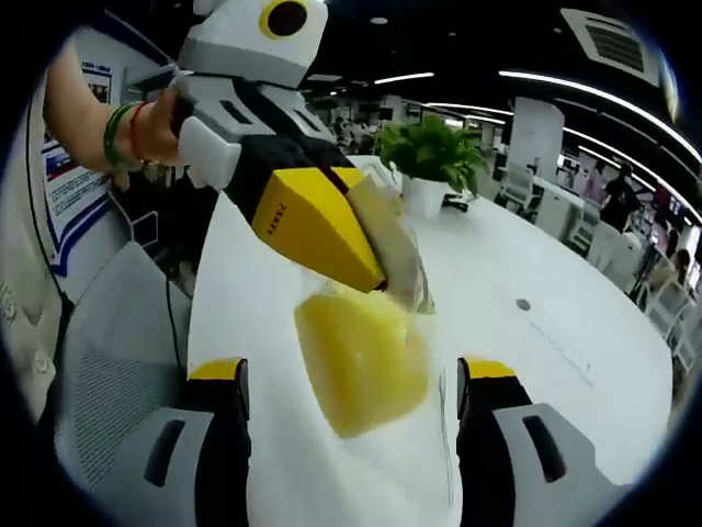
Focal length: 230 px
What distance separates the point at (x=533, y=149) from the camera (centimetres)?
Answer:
346.7 centimetres
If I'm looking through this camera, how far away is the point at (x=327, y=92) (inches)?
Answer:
189.3 inches
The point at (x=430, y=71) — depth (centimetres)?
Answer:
378.1 centimetres
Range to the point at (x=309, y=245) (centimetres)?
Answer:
7.1 centimetres
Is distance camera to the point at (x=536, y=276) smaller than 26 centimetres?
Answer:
no
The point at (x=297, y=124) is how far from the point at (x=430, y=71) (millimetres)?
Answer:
5901 millimetres
